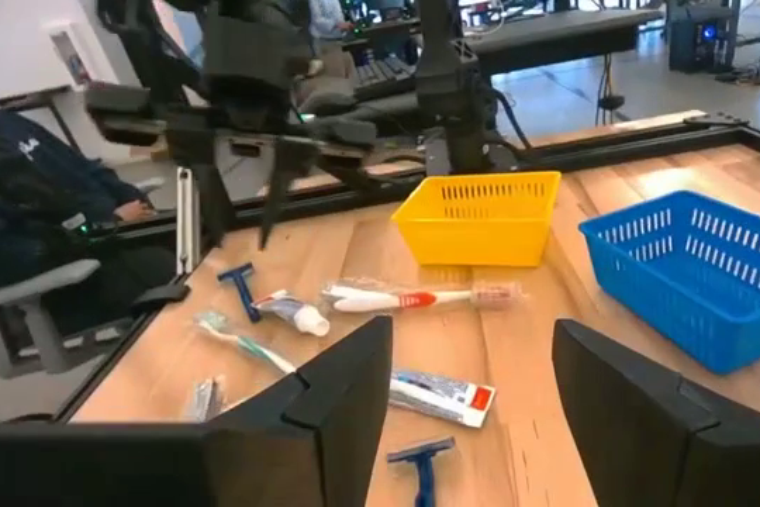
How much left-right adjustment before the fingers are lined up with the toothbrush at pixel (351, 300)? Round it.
Something like 9cm to the left.
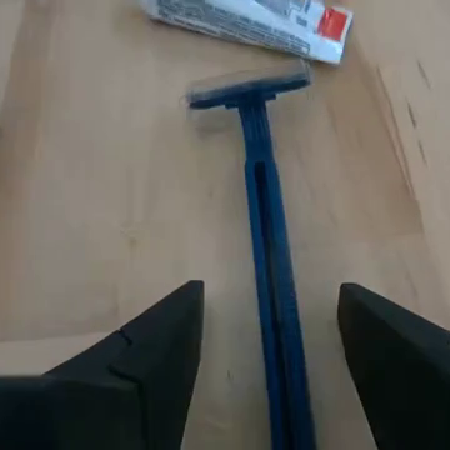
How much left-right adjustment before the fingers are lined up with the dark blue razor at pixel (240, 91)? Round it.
Something like 1cm to the left.
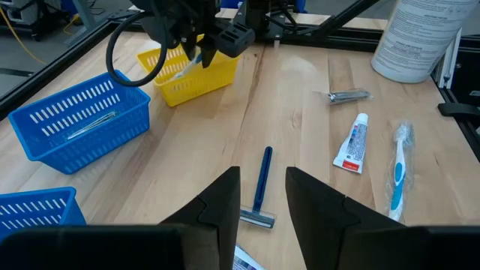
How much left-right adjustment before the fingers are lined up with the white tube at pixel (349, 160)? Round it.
Something like 13cm to the right.
